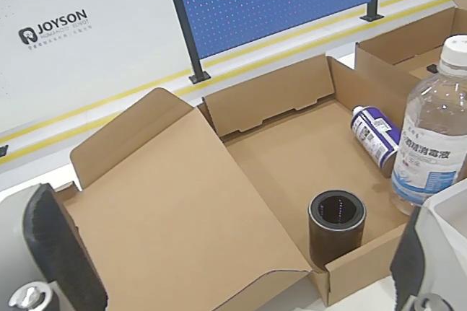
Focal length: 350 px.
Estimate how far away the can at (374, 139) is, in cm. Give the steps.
True span ≈ 4.4 cm
Opposite edges: (364, 148), (394, 124)
Span in pixels = √((394 - 364)² + (148 - 124)²) = 38 px
Distance = focal length · true span / span in pixels = 350 · 4.4 / 38 = 40.5 cm
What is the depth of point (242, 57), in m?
2.566
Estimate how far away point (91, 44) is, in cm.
215.5
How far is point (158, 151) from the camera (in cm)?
46.6
